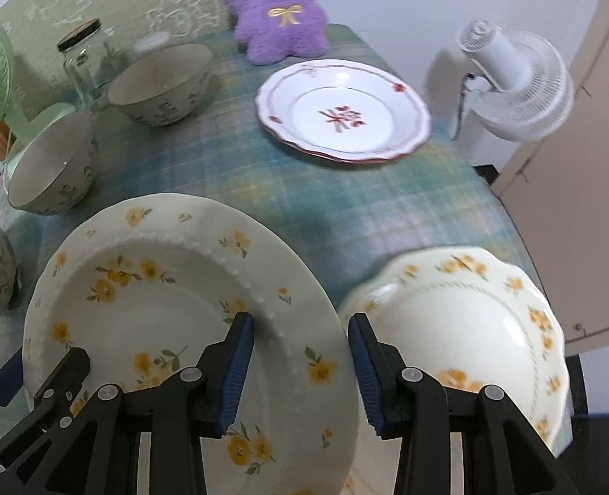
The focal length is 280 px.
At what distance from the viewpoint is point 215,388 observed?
0.071m

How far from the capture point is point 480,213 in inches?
9.27

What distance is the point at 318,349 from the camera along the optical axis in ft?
0.353

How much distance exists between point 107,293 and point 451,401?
171 millimetres

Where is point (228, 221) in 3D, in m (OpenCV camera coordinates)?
(-0.035, -0.012, 0.128)

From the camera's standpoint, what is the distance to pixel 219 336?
0.131m

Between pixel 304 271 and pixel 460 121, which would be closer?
pixel 304 271

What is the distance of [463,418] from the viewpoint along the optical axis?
0.062 metres

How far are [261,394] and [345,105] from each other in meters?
0.289

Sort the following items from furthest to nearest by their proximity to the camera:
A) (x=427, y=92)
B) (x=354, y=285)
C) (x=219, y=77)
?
1. (x=427, y=92)
2. (x=219, y=77)
3. (x=354, y=285)

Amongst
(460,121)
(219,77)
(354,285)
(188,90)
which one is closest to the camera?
(354,285)

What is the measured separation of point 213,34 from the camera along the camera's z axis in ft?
1.240

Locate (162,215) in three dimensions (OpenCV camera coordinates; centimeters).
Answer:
(-7.1, -1.6, 12.9)

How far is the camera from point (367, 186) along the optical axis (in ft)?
0.802

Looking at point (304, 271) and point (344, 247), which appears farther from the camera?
point (344, 247)

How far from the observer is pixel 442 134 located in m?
0.281

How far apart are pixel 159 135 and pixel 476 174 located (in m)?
0.355

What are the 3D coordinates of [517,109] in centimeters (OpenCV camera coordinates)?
(43.2, -27.9, 40.0)

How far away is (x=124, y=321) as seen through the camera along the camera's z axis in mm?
134

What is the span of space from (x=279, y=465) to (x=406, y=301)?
138 mm

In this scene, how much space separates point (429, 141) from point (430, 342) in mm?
209

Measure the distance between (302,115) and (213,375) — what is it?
0.880ft

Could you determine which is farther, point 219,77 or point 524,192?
point 524,192
